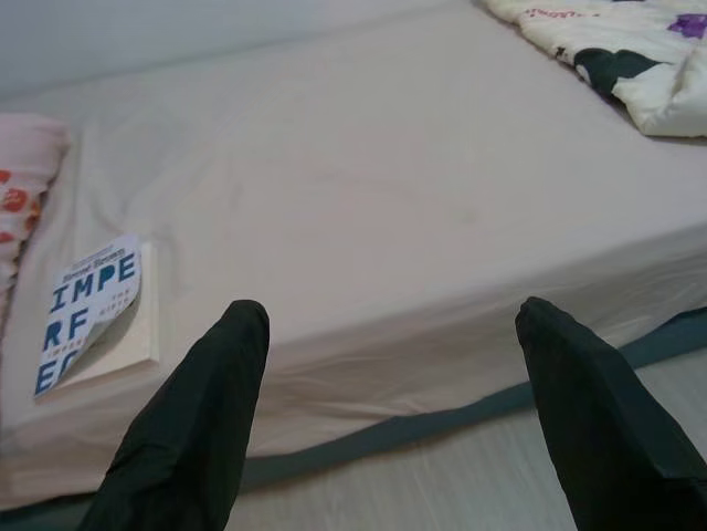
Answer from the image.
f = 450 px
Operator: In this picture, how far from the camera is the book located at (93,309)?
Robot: 0.585 m.
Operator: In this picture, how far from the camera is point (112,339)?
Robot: 0.561 m.
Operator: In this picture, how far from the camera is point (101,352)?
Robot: 0.549 m.
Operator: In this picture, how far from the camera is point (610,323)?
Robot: 0.655 m.
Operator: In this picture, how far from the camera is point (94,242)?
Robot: 0.684 m.
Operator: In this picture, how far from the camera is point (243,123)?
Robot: 0.844 m.
